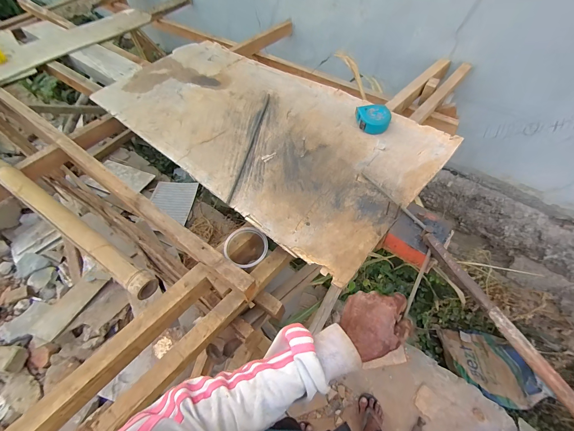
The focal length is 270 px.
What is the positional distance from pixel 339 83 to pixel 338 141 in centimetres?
61.3

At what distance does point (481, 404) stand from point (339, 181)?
4.231 ft

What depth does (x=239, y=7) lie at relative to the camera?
163.8cm

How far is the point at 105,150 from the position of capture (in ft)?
7.582

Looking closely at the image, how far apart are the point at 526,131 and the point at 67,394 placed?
62.97 inches

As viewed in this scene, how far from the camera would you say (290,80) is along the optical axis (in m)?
0.896

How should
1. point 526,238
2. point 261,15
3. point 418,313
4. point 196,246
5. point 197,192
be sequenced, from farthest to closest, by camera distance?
1. point 197,192
2. point 418,313
3. point 261,15
4. point 526,238
5. point 196,246

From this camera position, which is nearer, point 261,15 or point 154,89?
point 154,89

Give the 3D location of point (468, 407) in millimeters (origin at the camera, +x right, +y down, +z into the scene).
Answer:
(788, 831, 1181)

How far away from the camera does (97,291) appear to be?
1.330m

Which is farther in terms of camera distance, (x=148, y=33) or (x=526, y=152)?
(x=148, y=33)

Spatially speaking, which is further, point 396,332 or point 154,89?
point 154,89

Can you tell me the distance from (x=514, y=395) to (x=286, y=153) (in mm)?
1796

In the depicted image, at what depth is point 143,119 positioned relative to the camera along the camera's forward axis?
2.646 feet

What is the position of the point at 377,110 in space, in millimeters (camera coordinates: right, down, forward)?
(235, -272, 704)

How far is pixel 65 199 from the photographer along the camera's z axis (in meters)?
1.664

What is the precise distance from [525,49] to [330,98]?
742 mm

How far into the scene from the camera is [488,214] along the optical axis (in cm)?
135.6

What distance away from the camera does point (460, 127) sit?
4.065 ft

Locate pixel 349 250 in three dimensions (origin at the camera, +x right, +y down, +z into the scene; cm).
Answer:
(12.0, 6.8, 52.2)

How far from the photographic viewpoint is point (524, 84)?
101.0 centimetres

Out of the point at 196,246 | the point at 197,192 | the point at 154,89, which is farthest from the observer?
the point at 197,192

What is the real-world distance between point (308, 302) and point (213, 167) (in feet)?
3.361
